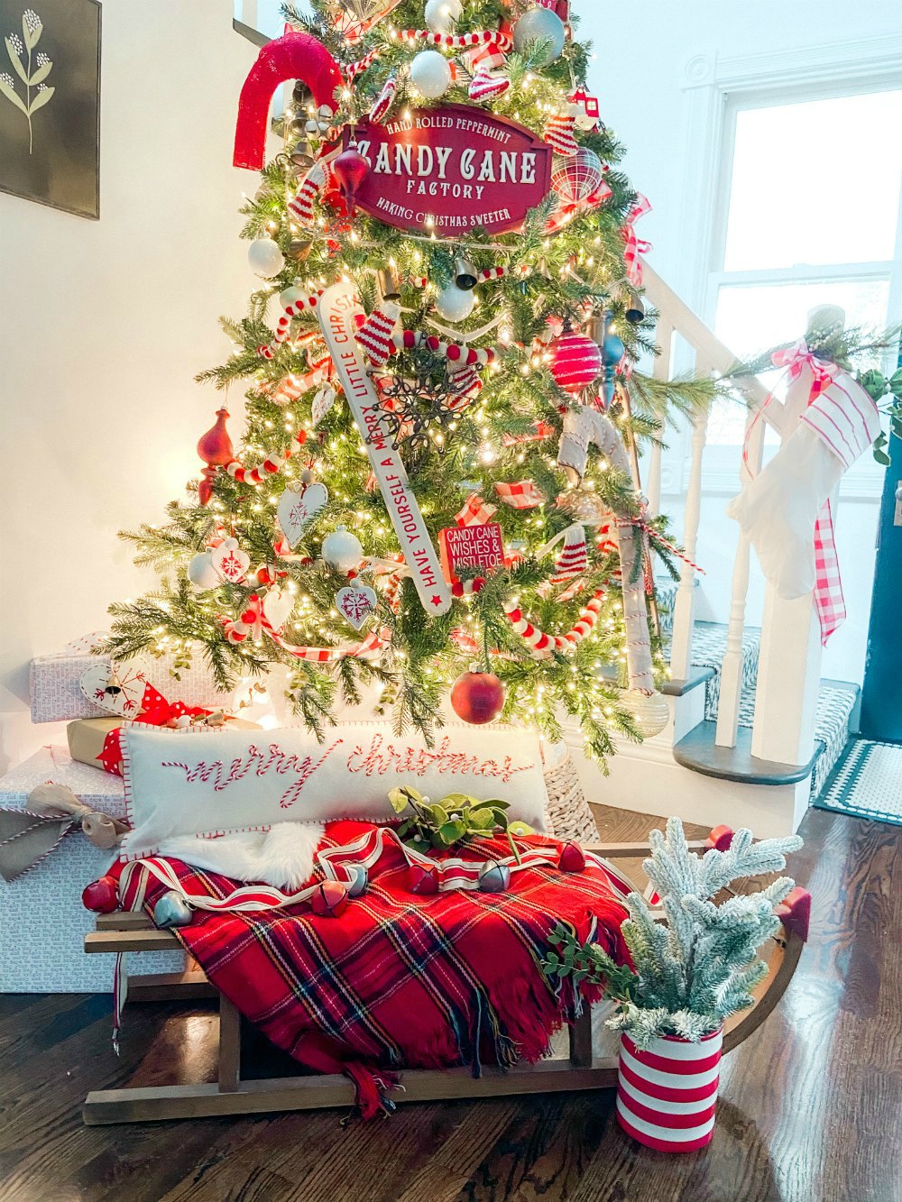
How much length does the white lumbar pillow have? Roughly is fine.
Approx. 0.7 m.
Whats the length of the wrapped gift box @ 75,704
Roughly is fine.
Approx. 0.4 m.
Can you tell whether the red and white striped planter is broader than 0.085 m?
Yes.
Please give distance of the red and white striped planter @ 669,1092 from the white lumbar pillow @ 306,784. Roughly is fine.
Approx. 0.8 m.
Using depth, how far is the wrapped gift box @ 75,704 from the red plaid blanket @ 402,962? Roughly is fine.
Approx. 1.0 m.
